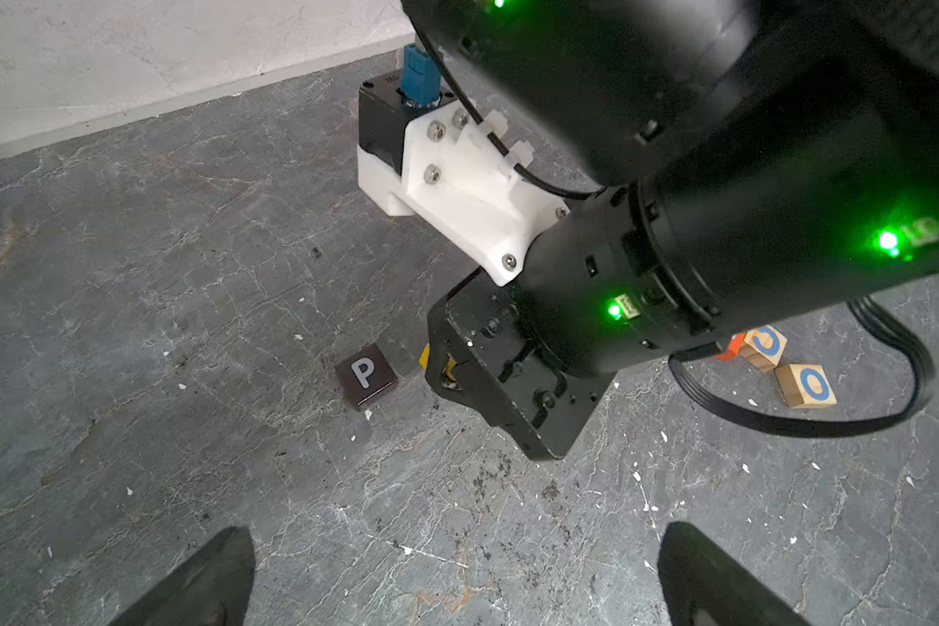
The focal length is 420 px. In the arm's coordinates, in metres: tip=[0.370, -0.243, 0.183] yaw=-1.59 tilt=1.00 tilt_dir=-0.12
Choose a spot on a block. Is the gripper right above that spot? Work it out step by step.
Block: at (807, 391)
Spot straight below the gripper: (413, 566)
Gap right in the image ≈ 0.292 m
Gap up in the image ≈ 0.107 m
Image right, in the arm's axes = (cos(yaw), sin(yaw)) = (cos(-1.59), sin(-1.59)) = (-0.019, -1.000)
Image up, in the arm's axes = (-sin(yaw), cos(yaw)) = (1.000, -0.019)
Move = gap right × image right + gap up × image up = 0.292 × (-0.019, -1.000) + 0.107 × (1.000, -0.019) = (0.101, -0.294) m
Goal = tip + move = (0.370, -0.243) + (0.101, -0.294) = (0.471, -0.537) m
Length of the move = √(0.101² + (-0.294)²) = 0.311 m
Lined up (within 0.02 m)? 0.311 ≥ 0.02, so no
